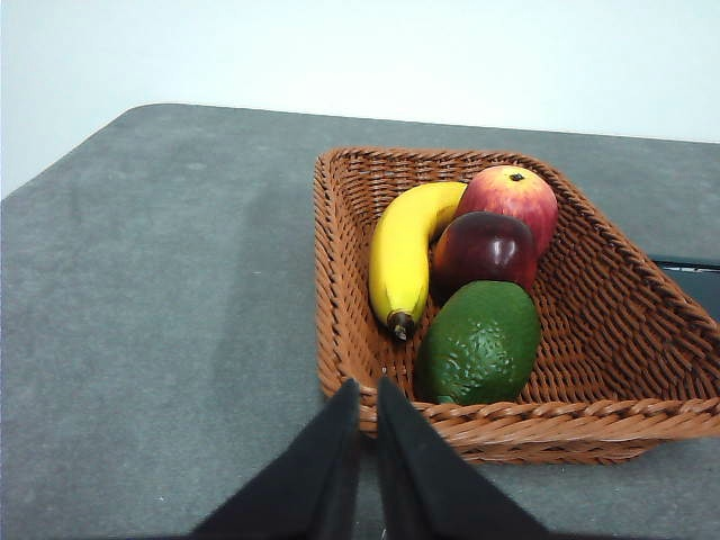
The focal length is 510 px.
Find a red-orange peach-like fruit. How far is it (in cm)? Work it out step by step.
Position in the image: (509, 195)
Opposite edges: (470, 182), (556, 225)
Span in pixels = √((556 − 470)² + (225 − 182)²) = 96 px
Real span ≈ 6.4 cm
Distance = focal length × real span / span in pixels = 510 × 6.4 / 96 = 34.0 cm
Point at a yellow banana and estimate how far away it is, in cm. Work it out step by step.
Position in the image: (404, 253)
Opposite edges: (371, 240), (429, 260)
Span in pixels = √((429 − 371)² + (260 − 240)²) = 61 px
Real span ≈ 3.8 cm
Distance = focal length × real span / span in pixels = 510 × 3.8 / 61 = 31.8 cm
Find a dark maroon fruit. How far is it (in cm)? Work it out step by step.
Position in the image: (486, 251)
Opposite edges: (431, 261), (534, 243)
Span in pixels = √((534 − 431)² + (261 − 243)²) = 105 px
Real span ≈ 6.2 cm
Distance = focal length × real span / span in pixels = 510 × 6.2 / 105 = 30.1 cm
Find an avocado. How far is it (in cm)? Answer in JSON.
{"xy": [483, 343], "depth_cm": 23.0}
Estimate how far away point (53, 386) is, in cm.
26.3
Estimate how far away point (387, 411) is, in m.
0.102
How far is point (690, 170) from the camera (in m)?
0.621
